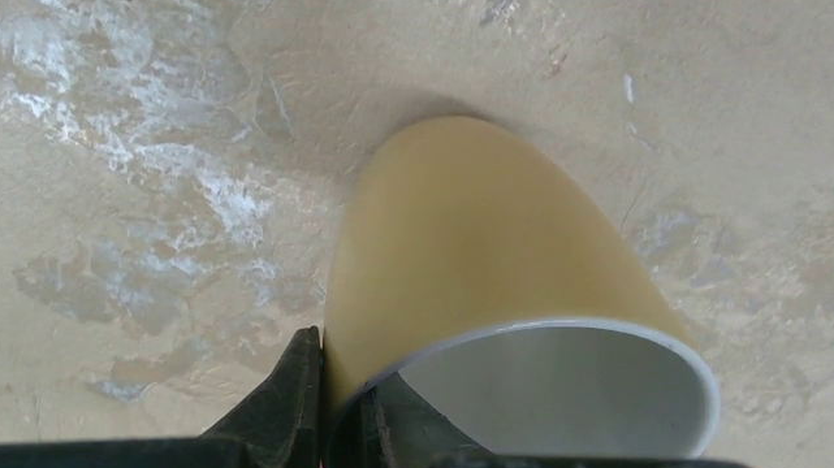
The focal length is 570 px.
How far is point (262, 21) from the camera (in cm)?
17.0
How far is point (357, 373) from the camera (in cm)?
10.5
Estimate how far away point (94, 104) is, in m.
0.180
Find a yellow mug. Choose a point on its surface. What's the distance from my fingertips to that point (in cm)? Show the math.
Where the fingertips would meet: at (338, 376), depth ≈ 14.8 cm
Yellow mug: at (495, 300), depth ≈ 9.6 cm
Forward = object depth - fingertip depth = 9.6 - 14.8 = -5.2 cm
Right of the fingertips ≈ 2.7 cm
Down from the fingertips ≈ -2.2 cm
Total distance = √(forward² + right² + down²) = √((-5.2)² + 2.7² + (-2.2)²) = 6.3 cm
